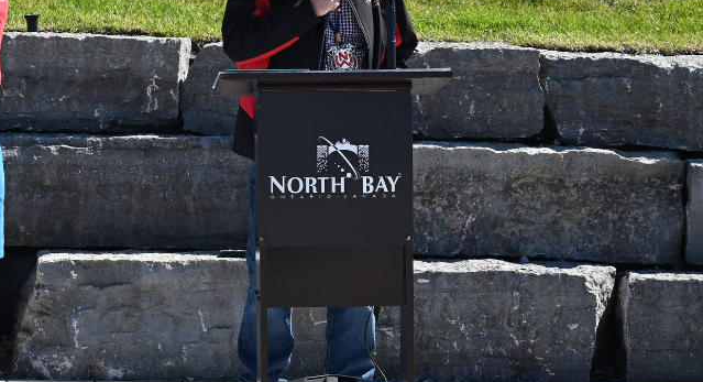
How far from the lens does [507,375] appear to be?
1115cm

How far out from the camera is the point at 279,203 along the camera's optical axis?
763 centimetres

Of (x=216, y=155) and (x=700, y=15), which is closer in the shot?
(x=216, y=155)

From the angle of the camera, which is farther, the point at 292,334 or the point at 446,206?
the point at 446,206

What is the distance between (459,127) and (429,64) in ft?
1.18

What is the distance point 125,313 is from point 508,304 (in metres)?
1.48

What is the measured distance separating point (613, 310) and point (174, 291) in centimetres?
180

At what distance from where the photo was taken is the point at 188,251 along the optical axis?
1159 cm

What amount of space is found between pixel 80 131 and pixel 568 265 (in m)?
2.16

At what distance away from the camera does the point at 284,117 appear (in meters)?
7.63

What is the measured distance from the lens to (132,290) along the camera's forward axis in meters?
10.9

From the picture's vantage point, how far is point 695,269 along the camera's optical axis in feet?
38.6

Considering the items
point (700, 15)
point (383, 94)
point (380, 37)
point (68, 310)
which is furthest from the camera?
point (700, 15)

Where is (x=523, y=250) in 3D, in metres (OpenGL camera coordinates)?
(0.71, -0.25, -11.82)

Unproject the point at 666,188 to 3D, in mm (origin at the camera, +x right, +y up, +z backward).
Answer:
(1295, 9, -11788)

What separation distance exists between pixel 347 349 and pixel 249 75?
1941 mm

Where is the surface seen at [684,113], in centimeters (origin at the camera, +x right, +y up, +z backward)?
(141, 33, -1211)

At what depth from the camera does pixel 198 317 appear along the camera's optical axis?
10935 millimetres

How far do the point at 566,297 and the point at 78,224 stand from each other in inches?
81.0

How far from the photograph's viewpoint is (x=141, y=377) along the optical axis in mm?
10979

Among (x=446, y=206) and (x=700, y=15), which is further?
(x=700, y=15)

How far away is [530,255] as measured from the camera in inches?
465

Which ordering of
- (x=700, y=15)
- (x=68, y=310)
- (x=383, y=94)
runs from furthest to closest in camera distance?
1. (x=700, y=15)
2. (x=68, y=310)
3. (x=383, y=94)
